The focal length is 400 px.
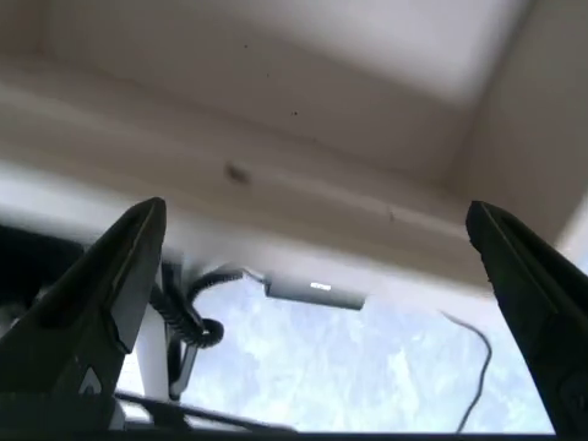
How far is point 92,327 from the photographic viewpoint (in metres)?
0.08

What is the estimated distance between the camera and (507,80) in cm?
29.3

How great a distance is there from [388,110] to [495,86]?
0.263 feet

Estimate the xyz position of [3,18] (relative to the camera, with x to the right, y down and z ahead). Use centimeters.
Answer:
(-17.5, -12.1, 23.7)

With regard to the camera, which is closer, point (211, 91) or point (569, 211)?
point (569, 211)

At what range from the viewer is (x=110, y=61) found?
28.9 cm

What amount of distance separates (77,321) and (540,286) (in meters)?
0.10

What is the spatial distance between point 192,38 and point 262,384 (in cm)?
81.5

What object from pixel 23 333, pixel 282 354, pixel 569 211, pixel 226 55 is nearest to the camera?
pixel 23 333

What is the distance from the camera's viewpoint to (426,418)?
41.14 inches

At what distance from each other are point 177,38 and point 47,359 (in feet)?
0.91

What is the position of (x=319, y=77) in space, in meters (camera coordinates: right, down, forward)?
(0.020, -0.111, 0.312)

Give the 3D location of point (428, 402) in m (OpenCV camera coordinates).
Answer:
(0.341, 0.462, 1.015)

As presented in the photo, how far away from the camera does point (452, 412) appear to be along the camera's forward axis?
104.4cm

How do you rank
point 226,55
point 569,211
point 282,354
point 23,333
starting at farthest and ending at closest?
point 282,354 → point 226,55 → point 569,211 → point 23,333

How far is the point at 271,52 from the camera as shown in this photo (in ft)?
0.99

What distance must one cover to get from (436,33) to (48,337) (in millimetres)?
324

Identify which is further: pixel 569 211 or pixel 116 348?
pixel 569 211

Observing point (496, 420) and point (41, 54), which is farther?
point (496, 420)

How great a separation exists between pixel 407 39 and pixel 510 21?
0.246ft

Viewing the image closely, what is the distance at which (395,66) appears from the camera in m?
0.31

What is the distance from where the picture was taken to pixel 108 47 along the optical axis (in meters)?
0.29

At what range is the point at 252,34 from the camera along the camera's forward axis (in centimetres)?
29.5
